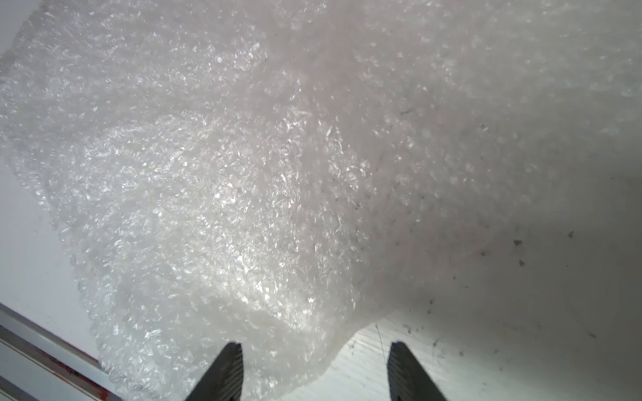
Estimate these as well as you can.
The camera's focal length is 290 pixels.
Say the depth of pixel 515,231.
1) 15.7 centimetres
2) 34.0 centimetres
Answer: 1
Say the depth of the sheet at 215,157.
1) 37.8 centimetres
2) 18.1 centimetres
3) 78.9 centimetres
4) 164.8 centimetres
Answer: 2
Say the depth of pixel 618,244.
1) 31.2 centimetres
2) 15.1 centimetres
Answer: 2
Say the depth of pixel 36,6.
1) 2.8 centimetres
2) 10.6 centimetres
3) 20.5 centimetres
4) 5.4 centimetres
Answer: 3
Say the depth of pixel 410,104.
1) 34.3 centimetres
2) 16.5 centimetres
3) 23.8 centimetres
Answer: 2
